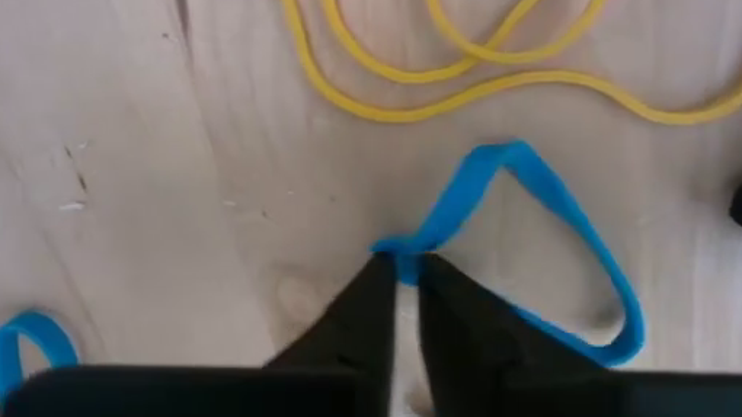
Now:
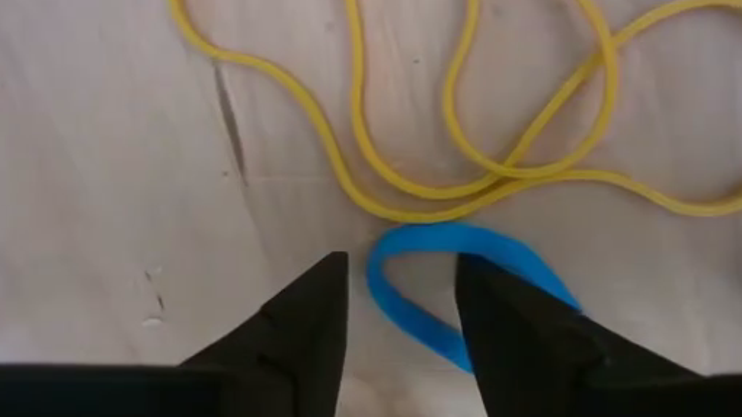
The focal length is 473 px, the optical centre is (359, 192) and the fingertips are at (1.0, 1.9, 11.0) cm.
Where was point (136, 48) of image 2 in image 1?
out of view
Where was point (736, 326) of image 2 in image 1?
[682, 242]
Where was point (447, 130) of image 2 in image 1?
[425, 4]
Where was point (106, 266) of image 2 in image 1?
[18, 139]
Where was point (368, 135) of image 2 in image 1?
[336, 2]
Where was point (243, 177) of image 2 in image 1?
[186, 40]
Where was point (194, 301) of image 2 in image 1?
[122, 185]
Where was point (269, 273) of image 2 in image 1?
[212, 157]
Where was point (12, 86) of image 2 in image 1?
out of view
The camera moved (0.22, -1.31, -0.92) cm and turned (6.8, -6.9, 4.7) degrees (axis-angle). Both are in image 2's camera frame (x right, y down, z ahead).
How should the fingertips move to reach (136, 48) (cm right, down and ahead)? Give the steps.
Match in image 1: out of view, so can't triangulate
Depth by eye ≈ 10.7 cm
Right of the camera = (x − centre x) × depth ÷ focal length = (136 − 359) × 10.7 ÷ 473 = -5.0 cm
Down from the camera = (y − centre y) × depth ÷ focal length = (48 − 192) × 10.7 ÷ 473 = -3.3 cm
From the fingertips = (right, down, depth) − fingertips = (-5.0, -3.3, 10.7) − (1.0, 1.9, 11.0) = (-6.0, -5.2, -0.3) cm
Between the fingers? no
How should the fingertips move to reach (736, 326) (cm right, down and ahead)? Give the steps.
Match in image 1: (682, 242)
Lens distortion: small
With the camera's turn undone = (682, 242) rotated by (-6.8, 6.9, -4.7) degrees = (786, 275)
Parallax in y = 275 − 326 = -51 px
Pixels from centre = 275 − 192 = 83 px
Depth = (focal length × move down − pixels from centre × move ahead) ÷ parallax = (473 × (-1.31) − 83 × (-0.92)) ÷ (-51) = (-619.63 − (-76.36)) ÷ (-51) = -543.27 ÷ (-51) = 10.7 cm
Right of the camera ≈ 8.7 cm
Down from the camera ≈ 3.1 cm
From the fingertips = (right, down, depth) − fingertips = (8.7, 3.1, 10.7) − (1.0, 1.9, 11.0) = (7.7, 1.2, -0.3) cm
Between the fingers? no
